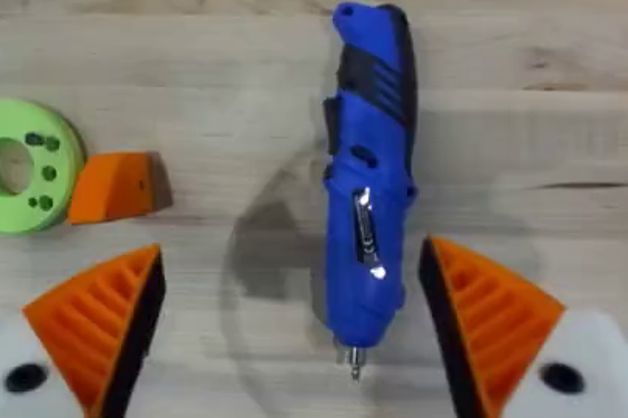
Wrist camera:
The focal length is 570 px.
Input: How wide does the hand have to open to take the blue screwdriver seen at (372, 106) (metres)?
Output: Approx. 0.053 metres
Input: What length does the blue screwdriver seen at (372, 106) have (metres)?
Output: Approx. 0.197 metres
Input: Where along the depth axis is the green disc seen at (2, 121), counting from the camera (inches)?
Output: Approx. 14.3 inches
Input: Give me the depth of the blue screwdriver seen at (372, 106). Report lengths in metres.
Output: Approx. 0.325 metres
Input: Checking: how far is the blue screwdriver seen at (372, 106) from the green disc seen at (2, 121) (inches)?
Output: Approx. 9.2 inches
